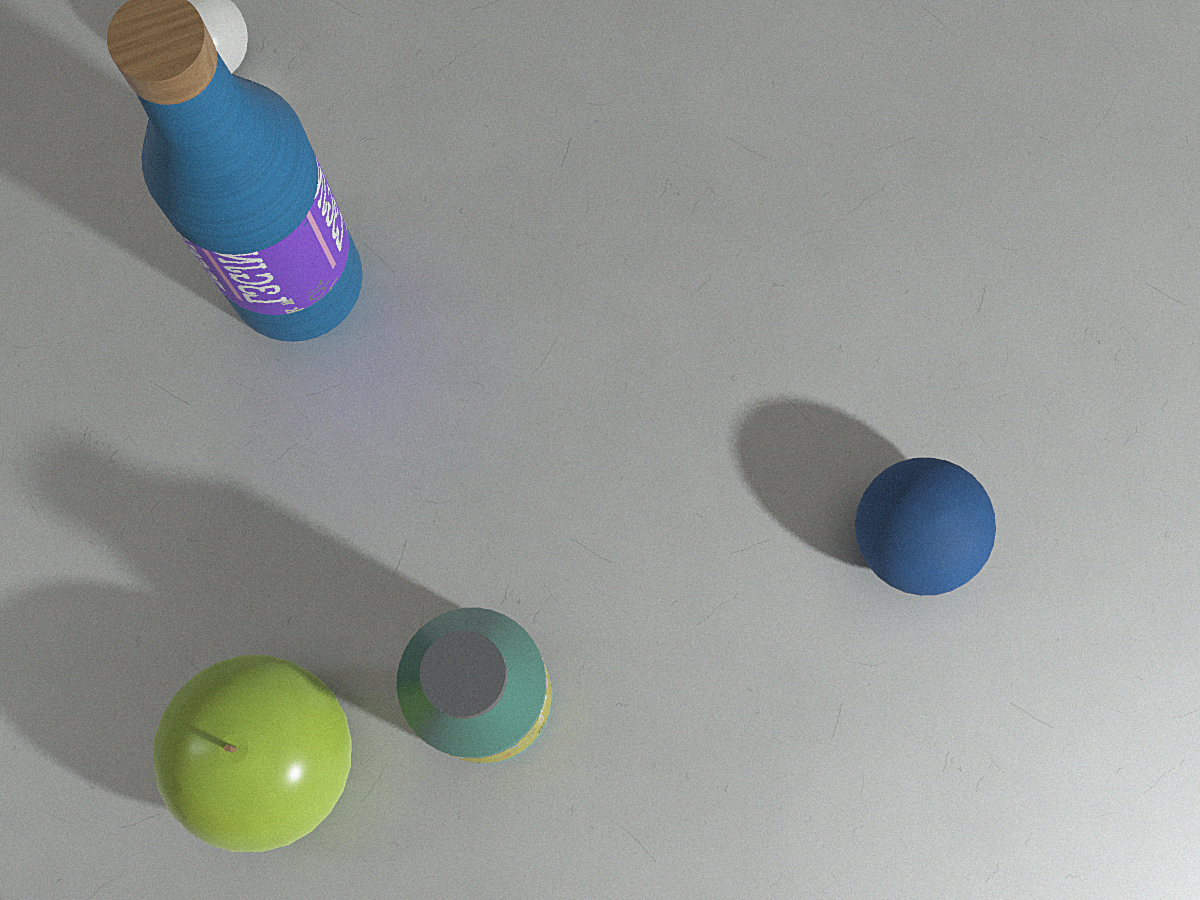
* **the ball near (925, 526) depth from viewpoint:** 65.0 cm
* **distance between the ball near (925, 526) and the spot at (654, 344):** 14.9 cm
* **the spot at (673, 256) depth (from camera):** 73.3 cm
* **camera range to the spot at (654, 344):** 72.5 cm
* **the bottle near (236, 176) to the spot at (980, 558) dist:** 32.3 cm
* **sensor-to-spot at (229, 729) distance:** 62.0 cm
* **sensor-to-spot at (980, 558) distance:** 66.0 cm
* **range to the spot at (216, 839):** 62.9 cm
